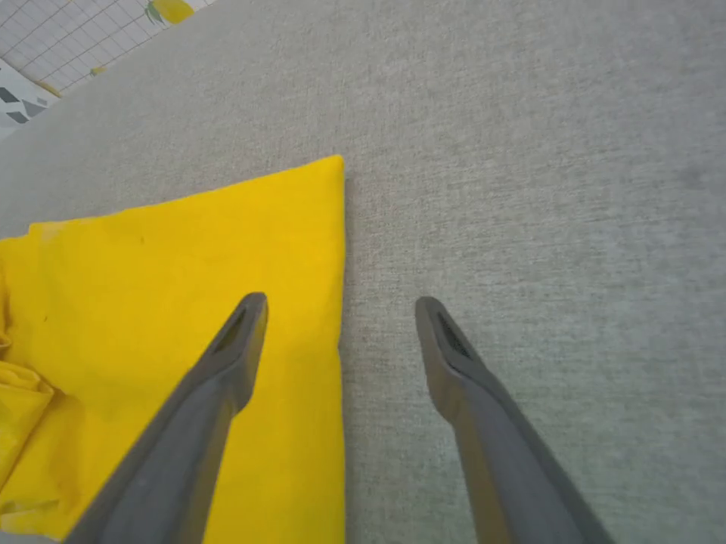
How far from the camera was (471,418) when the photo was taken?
0.073 meters

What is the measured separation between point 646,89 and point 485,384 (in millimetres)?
119

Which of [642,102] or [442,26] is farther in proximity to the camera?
[442,26]

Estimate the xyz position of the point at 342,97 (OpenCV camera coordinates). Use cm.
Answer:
(-1.0, -8.7, 18.5)

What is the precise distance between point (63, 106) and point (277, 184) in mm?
402

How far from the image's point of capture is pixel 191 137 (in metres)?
0.226

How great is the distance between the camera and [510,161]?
138 mm

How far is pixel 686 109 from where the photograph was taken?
0.123m

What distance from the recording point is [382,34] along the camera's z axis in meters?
0.193

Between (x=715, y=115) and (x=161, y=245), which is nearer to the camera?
(x=715, y=115)

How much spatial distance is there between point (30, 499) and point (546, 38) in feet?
0.930

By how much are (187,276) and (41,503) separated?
0.114 metres

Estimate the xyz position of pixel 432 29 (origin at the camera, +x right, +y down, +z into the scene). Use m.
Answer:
(0.033, -0.115, 0.179)

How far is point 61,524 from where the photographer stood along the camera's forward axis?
14.3 centimetres

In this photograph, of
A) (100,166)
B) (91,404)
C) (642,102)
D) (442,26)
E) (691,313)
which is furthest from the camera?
(100,166)

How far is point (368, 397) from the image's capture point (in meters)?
0.128

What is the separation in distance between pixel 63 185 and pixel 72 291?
166mm

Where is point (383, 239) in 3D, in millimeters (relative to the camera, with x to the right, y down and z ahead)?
(8, -12, 146)

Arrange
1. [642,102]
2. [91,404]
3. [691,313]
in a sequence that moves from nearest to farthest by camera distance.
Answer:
[691,313], [642,102], [91,404]

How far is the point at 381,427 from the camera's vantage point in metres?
0.123

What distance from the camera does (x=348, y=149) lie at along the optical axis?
17.0 cm

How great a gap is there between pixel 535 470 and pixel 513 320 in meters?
0.063
